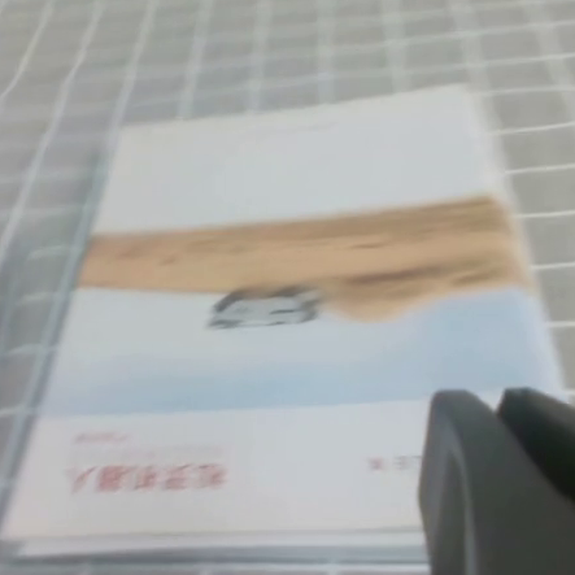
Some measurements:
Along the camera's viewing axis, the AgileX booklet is 38.1 cm out.
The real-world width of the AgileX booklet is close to 21.5 cm.
